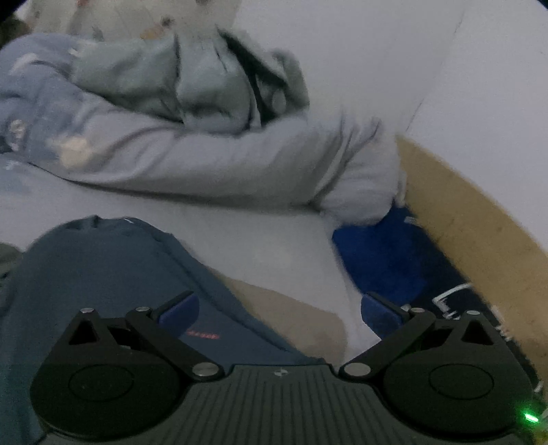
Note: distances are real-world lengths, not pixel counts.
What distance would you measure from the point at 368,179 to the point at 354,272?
0.287 metres

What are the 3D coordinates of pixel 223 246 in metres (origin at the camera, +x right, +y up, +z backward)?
(-0.117, -0.031, -0.484)

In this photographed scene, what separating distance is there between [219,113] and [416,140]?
1051 mm

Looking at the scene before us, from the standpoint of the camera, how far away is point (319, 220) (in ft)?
2.466

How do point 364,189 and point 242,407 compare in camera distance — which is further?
point 364,189

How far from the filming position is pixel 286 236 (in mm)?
607

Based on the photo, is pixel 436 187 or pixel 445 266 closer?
pixel 445 266

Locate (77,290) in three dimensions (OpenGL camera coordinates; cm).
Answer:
(-24.2, -7.0, -22.0)

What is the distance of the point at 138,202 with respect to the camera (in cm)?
45.8

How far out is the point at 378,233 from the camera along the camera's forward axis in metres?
0.733

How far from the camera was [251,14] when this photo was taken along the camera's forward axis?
0.725 meters

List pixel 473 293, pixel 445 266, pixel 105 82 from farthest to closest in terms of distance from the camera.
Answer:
pixel 445 266, pixel 473 293, pixel 105 82

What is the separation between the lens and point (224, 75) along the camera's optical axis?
1.418 feet

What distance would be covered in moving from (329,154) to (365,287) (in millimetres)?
354

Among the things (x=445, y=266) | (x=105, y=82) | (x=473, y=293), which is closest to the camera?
(x=105, y=82)

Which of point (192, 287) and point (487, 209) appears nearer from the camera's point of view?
point (192, 287)

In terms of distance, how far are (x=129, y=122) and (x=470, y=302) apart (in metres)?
0.937

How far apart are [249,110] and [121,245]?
0.390 metres

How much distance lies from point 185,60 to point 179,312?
57.0 cm

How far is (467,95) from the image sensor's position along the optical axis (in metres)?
0.827

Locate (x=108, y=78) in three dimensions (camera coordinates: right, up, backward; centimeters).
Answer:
(-38.8, 34.0, -38.7)

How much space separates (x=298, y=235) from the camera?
2.088 ft

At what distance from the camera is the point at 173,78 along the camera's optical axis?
1.501 feet
